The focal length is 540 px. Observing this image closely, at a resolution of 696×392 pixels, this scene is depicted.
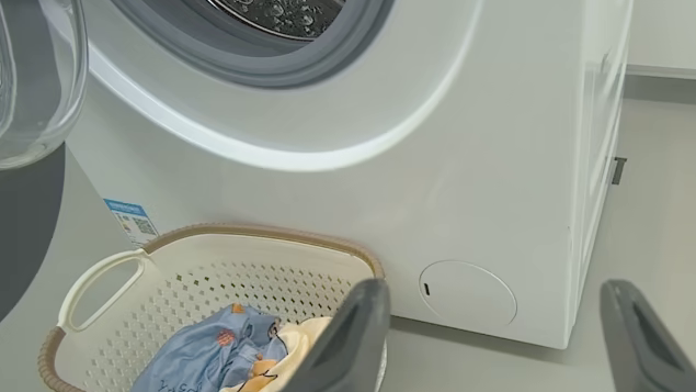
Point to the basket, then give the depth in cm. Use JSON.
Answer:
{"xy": [112, 357], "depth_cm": 57.5}

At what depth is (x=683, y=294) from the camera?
0.590 metres

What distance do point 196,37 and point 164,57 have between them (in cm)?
4.3

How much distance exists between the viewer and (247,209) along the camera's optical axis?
2.030 feet

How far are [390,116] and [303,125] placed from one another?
95 mm

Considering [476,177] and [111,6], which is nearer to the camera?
[476,177]

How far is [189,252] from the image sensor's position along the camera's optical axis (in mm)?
644

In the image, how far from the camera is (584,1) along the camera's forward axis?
1.142 ft

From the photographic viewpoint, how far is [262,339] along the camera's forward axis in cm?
60.5

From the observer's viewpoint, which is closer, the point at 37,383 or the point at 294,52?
the point at 294,52

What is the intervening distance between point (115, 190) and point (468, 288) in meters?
0.432

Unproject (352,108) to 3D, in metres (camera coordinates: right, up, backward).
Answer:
(0.005, 0.076, -0.504)

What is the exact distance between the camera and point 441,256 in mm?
528

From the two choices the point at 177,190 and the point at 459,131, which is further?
the point at 177,190

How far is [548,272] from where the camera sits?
0.479 metres

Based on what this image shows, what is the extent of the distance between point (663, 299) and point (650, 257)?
80mm

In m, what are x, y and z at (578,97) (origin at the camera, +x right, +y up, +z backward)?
(0.164, 0.074, -0.381)

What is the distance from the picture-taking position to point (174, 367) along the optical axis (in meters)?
0.556
